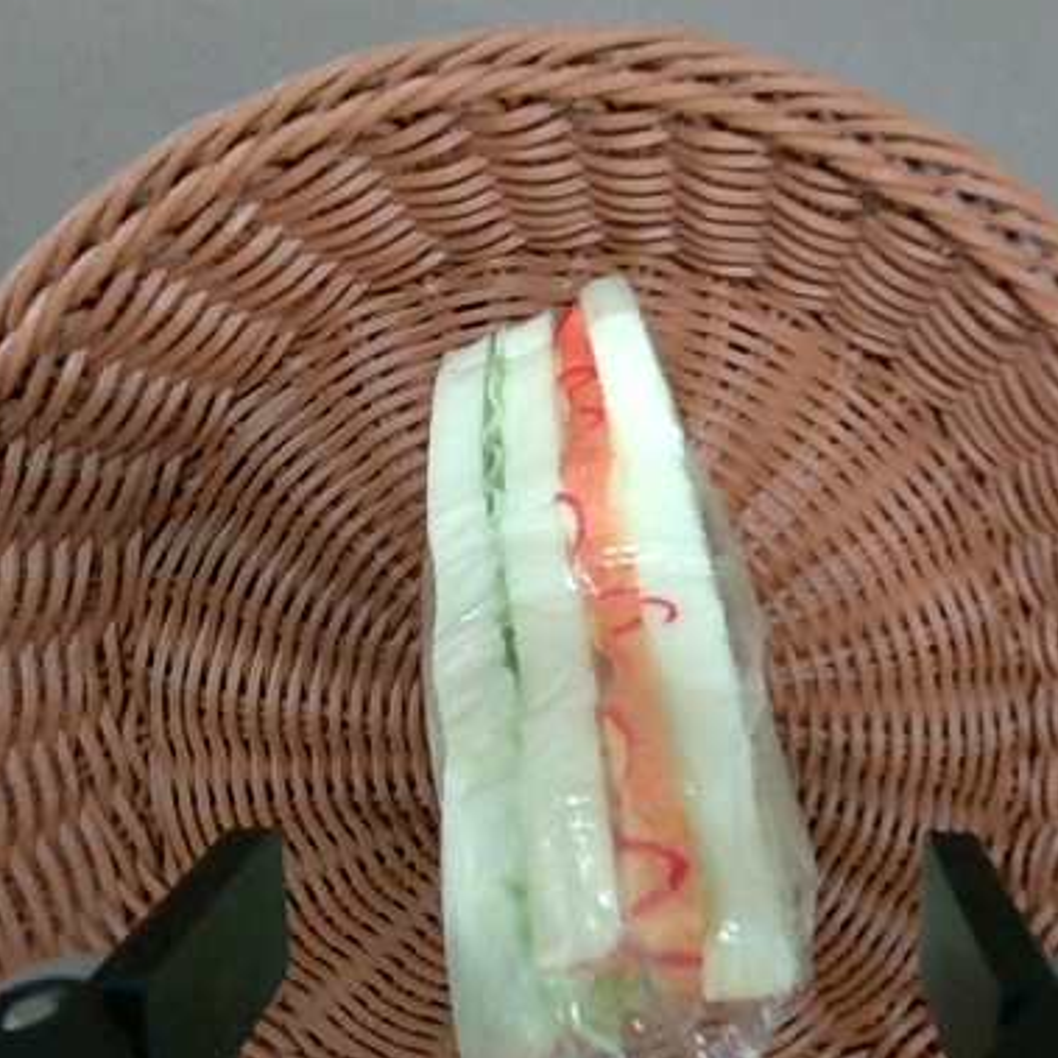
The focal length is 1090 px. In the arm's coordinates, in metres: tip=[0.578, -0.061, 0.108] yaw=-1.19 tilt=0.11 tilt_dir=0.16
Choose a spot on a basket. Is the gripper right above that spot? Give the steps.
Basket: pixel (135, 612)
Where the gripper would land: (611, 849)
Offset right in the image ≈ -0.117 m
Offset up in the image ≈ 0.023 m
Image right, in the arm's axes = (cos(yaw), sin(yaw)) = (cos(-1.19), sin(-1.19)) = (0.372, -0.928)
Image up, in the arm's axes = (-sin(yaw), cos(yaw)) = (0.928, 0.372)
Move = offset right × image right + offset up × image up = -0.117 × (0.372, -0.928) + 0.023 × (0.928, 0.372) = (-0.022, 0.117) m
New position = tip + move = (0.578, -0.061) + (-0.022, 0.117) = (0.556, 0.056) m
Length of the move = √((-0.022)² + 0.117²) = 0.119 m
Lined up (within 0.02 m)? 0.119 ≥ 0.02, so no
